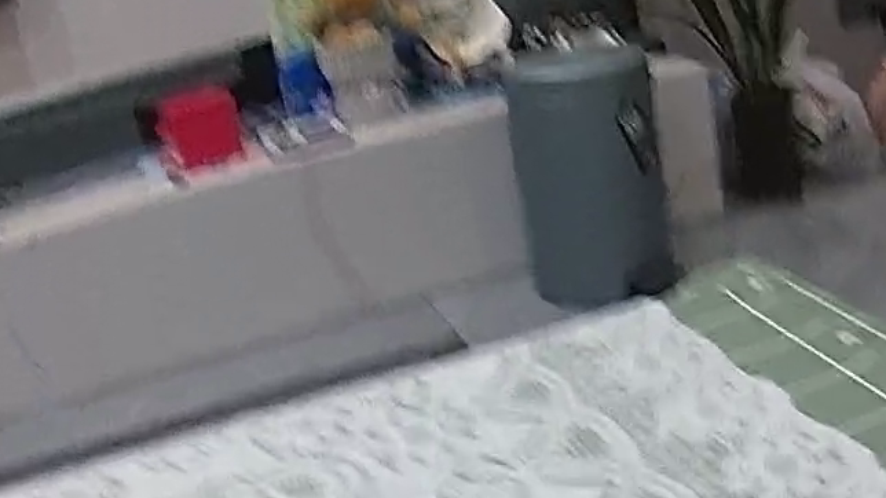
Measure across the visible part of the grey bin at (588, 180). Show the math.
Actual span: about 23.8 cm
Edge pixels: (517, 183), (660, 161)
Span in pixels = sqrt((660 - 517)^2 + (183 - 161)^2) = 145 px
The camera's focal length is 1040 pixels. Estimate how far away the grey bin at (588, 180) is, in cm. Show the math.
Distance from the camera = focal length * actual span / span in pixels = 1040 * 23.8 / 145 = 170.7 cm
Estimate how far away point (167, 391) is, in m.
1.73
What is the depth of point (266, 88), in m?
1.92
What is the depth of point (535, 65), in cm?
159.9
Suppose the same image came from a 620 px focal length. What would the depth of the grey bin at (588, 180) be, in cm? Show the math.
Distance from the camera = focal length * actual span / span in pixels = 620 * 23.8 / 145 = 101.8 cm
